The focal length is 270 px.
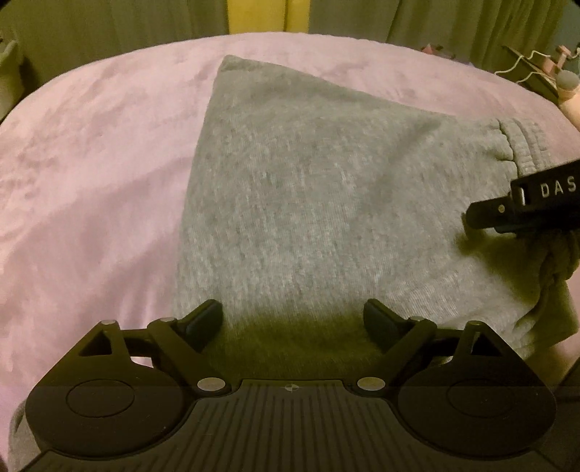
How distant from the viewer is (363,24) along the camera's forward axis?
0.868 metres

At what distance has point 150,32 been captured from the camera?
80.0 cm

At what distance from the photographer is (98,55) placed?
80.9 cm

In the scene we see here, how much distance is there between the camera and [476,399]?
4.5 cm

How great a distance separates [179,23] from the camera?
0.796 m

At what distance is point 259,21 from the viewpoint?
2.776 feet

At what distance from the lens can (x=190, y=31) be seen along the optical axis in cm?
84.3
